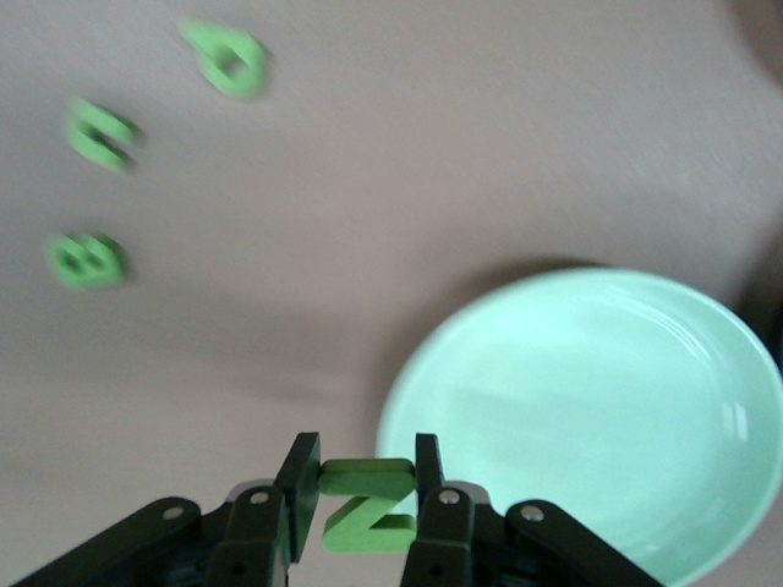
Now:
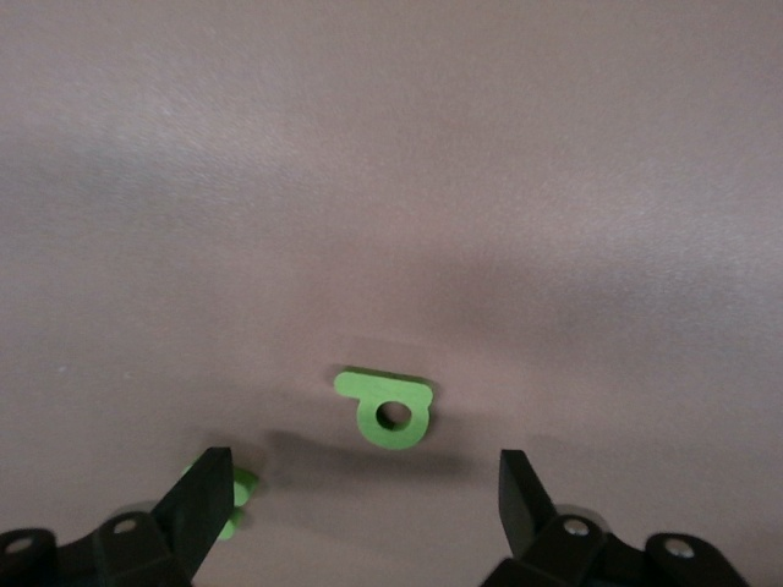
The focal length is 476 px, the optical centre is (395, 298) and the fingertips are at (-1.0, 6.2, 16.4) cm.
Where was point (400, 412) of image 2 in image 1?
[231, 56]
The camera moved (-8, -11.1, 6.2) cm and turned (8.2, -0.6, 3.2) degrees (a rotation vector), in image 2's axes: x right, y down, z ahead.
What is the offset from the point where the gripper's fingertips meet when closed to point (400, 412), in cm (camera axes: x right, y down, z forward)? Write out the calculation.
Same point in image 1: (231, 56)
Lens distortion: small
Corrected for the turn = (231, 56) rotated by (-8.2, 0.6, -3.2) degrees = (235, 146)
Parallax in y = 146 - 412 = -266 px
Pixels from centre = 146 - 298 = -152 px
Depth = (focal length · move down - pixels from centre · move ahead) / parallax = (476 · (-11.1) - (-152) · 6.2) / (-266) = (-5283.6 - (-942.4)) / (-266) = -4341.2 / (-266) = 16.3 cm
Right of the camera = (x - centre x) · depth / focal length = (400 - 395) · 16.3 / 476 = 0.2 cm
Down from the camera = (y - centre y) · depth / focal length = (412 - 298) · 16.3 / 476 = 3.9 cm
Offset = (right, down, depth) - fingertips = (0.2, 3.9, 16.3) - (-1.0, 6.2, 16.4) = (1.2, -2.3, -0.1) cm
Between the fingers? no
